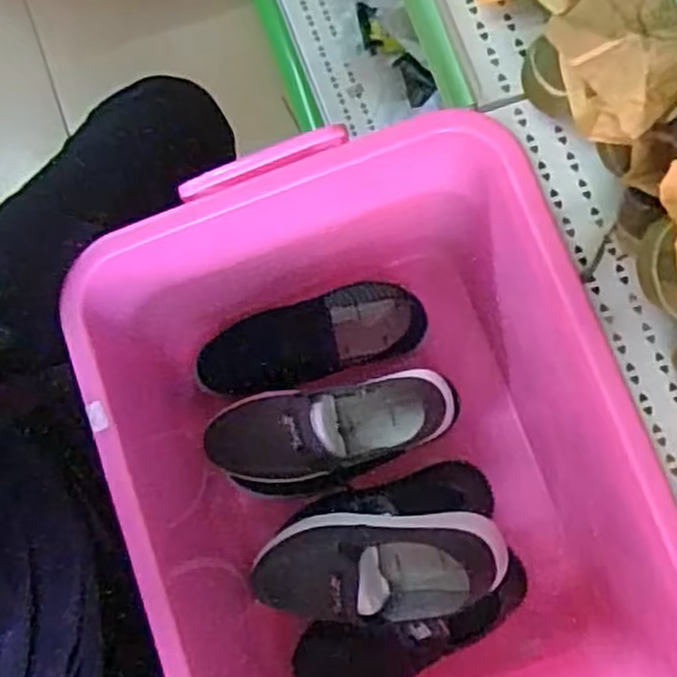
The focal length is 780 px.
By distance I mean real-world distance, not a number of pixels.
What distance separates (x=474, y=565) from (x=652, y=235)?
1.114 ft

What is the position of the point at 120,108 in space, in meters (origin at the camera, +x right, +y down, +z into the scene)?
(-0.199, -0.210, 0.706)

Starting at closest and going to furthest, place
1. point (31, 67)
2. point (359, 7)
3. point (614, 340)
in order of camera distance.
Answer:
1. point (614, 340)
2. point (359, 7)
3. point (31, 67)

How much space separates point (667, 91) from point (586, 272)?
156 millimetres

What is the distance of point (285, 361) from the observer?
87.1 cm

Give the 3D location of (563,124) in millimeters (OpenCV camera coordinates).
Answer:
(181, -172, 633)

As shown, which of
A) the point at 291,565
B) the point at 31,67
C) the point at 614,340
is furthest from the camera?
the point at 31,67

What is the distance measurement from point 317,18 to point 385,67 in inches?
5.43

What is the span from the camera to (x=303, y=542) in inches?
30.38

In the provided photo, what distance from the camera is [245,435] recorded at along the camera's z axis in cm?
79.5

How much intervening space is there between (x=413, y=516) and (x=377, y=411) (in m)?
0.108

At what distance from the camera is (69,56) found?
121.4cm

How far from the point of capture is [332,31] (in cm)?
105.9

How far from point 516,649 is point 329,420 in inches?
13.13

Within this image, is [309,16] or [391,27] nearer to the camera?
[391,27]

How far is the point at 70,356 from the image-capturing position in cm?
61.1

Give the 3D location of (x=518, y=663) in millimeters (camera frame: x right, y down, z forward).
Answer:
(190, 343, 829)

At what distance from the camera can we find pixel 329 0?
104.2cm

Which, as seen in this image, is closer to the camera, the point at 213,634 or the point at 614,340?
the point at 614,340

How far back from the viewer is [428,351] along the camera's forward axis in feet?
2.972

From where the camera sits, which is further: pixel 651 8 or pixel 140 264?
pixel 140 264

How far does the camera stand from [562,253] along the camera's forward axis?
60.0 cm

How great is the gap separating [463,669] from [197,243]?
548 mm
